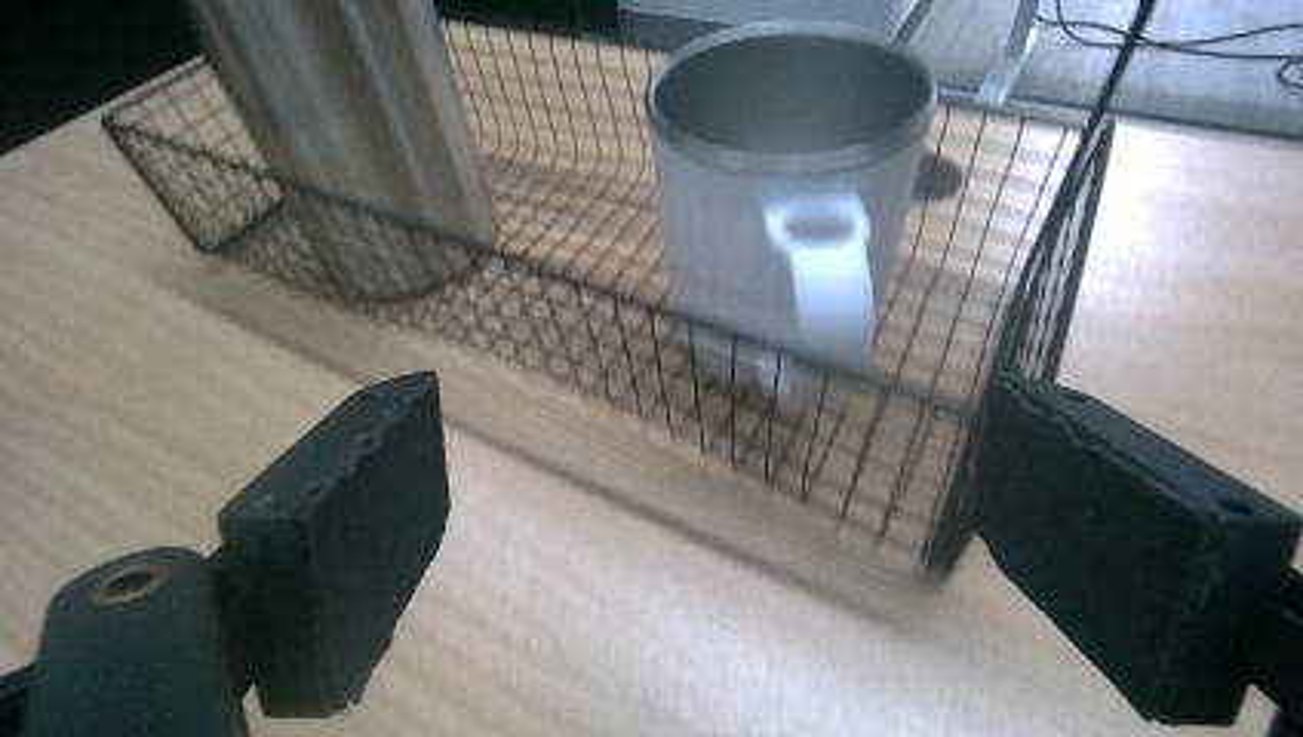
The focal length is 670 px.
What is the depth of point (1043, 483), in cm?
8.2
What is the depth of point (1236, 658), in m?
0.06
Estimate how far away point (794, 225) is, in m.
0.17
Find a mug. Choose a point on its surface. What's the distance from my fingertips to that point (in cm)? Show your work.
Where the fingertips would meet: pixel (703, 406), depth ~ 11.2 cm
Mug: pixel (785, 185), depth ~ 17.6 cm
Forward = object depth - fingertip depth = 17.6 - 11.2 = 6.4 cm
Right of the fingertips ~ 2.7 cm
Down from the fingertips ~ -5.4 cm
Straight-line distance = sqrt(forward**2 + right**2 + down**2) = sqrt(6.4**2 + 2.7**2 + (-5.4)**2) = 8.8 cm
